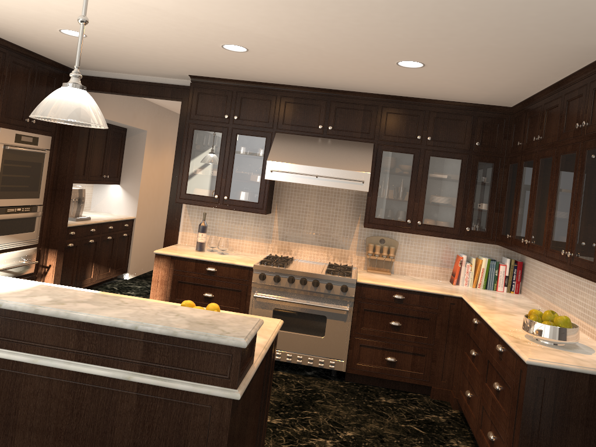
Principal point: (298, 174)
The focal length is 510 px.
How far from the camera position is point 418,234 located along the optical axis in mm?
5010

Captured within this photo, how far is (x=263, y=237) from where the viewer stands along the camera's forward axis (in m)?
5.19

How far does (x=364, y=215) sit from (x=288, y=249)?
0.83 metres

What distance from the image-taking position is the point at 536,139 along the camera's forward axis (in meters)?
3.90

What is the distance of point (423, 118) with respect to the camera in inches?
187

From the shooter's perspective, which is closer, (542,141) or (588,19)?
(588,19)

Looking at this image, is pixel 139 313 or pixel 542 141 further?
pixel 542 141

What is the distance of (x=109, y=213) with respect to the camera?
746 cm

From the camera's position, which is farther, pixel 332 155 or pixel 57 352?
pixel 332 155

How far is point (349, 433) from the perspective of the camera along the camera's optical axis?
3540 mm

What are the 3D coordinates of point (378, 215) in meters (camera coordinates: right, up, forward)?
(0.74, -0.37, 4.78)

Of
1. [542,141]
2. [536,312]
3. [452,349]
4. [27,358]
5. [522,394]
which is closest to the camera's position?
[27,358]

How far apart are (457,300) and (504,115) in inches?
67.4

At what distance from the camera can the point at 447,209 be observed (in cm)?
470

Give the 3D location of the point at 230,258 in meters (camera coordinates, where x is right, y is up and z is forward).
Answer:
(-0.62, -0.77, 4.72)

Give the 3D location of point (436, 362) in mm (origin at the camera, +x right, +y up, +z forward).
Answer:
(1176, -1599, 4371)

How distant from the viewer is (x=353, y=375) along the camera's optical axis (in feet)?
14.8

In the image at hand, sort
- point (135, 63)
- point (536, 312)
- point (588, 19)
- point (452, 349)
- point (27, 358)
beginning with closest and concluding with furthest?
point (27, 358)
point (588, 19)
point (536, 312)
point (452, 349)
point (135, 63)

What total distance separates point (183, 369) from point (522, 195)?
319cm

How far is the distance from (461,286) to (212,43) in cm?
309

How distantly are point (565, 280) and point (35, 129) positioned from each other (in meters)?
4.85

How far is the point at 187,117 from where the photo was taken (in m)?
5.01

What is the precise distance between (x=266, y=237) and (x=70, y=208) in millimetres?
2558
